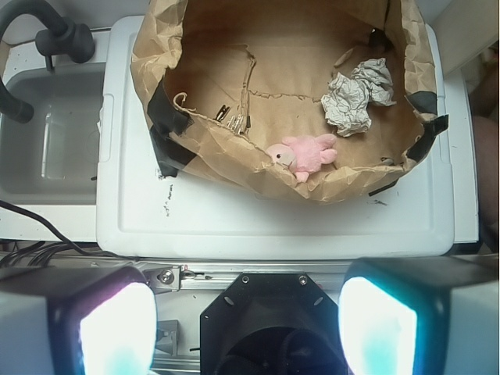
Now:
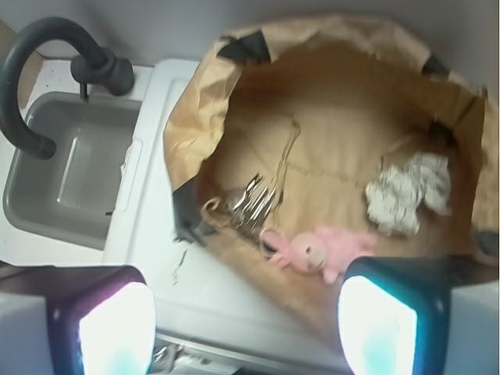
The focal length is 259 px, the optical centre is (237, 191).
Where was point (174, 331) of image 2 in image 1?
[175, 257]
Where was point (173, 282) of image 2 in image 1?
[166, 214]
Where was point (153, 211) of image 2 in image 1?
[135, 155]
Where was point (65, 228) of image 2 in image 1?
[55, 191]
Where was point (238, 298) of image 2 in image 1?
[228, 215]
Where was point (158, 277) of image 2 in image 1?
[151, 213]
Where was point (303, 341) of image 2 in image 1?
[293, 241]
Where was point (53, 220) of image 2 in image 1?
[43, 187]
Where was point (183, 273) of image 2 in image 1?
[174, 204]
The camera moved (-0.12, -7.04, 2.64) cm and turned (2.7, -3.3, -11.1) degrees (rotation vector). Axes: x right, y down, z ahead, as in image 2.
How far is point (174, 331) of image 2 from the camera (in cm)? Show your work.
Same point in image 1: (175, 257)
Lens distortion: small
With the camera's turn undone = (175, 257) rotated by (-2.7, 3.3, 11.1) degrees = (177, 257)
Disparity in y = 257 − 331 = -74 px
Pixels from centre = 257 − 191 = 66 px
Depth = (focal length × move down − pixels from centre × move ahead) / disparity = (259 × (-7.04) − 66 × 2.64) / (-74) = (-1823.36 − 174.24) / (-74) = -1997.6 / (-74) = 27.0 cm
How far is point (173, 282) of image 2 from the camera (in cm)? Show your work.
Same point in image 1: (166, 214)
Lens distortion: small
With the camera's turn undone = (166, 214) rotated by (-2.7, 3.3, 11.1) degrees = (177, 213)
Disparity in y = 213 − 282 = -69 px
Pixels from centre = 213 − 191 = 22 px
Depth = (focal length × move down − pixels from centre × move ahead) / disparity = (259 × (-7.04) − 22 × 2.64) / (-69) = (-1823.36 − 58.08) / (-69) = -1881.44 / (-69) = 27.3 cm
